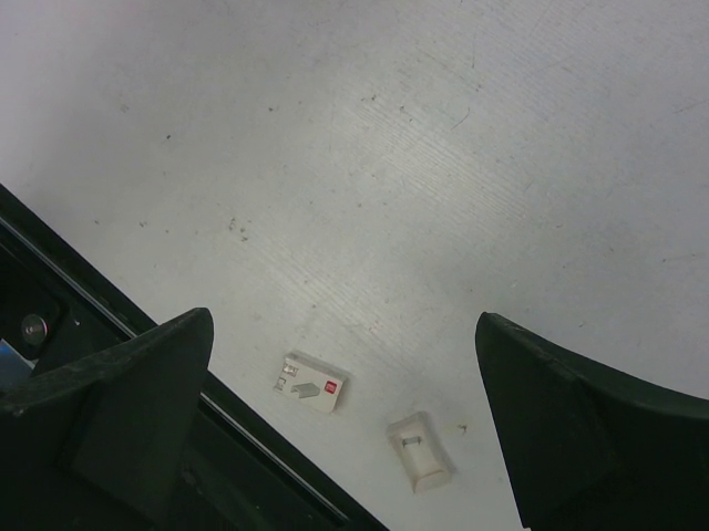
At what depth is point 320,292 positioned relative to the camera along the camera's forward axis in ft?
1.153

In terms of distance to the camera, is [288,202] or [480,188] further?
[288,202]

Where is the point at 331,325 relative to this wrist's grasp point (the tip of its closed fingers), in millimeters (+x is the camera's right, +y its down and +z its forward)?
(-13, 31, 201)

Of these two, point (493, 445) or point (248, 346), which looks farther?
point (248, 346)

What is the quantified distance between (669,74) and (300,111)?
25.9 cm

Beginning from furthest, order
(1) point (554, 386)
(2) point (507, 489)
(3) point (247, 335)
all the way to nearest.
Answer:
(3) point (247, 335), (2) point (507, 489), (1) point (554, 386)

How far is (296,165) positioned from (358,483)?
0.263m

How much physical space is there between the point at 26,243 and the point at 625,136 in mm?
526

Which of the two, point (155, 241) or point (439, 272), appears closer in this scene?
point (439, 272)

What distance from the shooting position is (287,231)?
356 millimetres

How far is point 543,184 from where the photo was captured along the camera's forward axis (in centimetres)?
30.8

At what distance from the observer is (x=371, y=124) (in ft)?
1.097

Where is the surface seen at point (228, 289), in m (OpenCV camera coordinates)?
(-0.105, 0.022, 0.371)

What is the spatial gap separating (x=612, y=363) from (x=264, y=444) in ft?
0.927

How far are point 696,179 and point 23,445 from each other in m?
0.363

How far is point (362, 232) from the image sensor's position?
0.341m

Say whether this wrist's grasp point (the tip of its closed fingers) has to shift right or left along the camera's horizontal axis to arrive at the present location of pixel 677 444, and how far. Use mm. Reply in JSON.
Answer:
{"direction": "right", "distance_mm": 47}

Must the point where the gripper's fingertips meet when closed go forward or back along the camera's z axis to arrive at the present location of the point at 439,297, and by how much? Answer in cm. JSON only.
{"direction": "forward", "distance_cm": 18.0}

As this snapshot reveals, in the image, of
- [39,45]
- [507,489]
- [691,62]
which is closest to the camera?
[691,62]

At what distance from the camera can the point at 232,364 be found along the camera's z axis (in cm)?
37.5

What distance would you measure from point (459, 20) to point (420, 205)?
137mm

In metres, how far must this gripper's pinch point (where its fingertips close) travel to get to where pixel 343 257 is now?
0.198

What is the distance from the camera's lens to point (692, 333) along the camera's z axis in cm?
29.0

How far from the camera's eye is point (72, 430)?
0.074m

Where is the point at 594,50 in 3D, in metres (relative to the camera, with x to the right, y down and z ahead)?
(0.166, -0.146, 0.295)

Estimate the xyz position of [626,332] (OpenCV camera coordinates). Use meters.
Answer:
(0.190, 0.048, 0.299)

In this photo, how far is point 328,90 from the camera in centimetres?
34.1
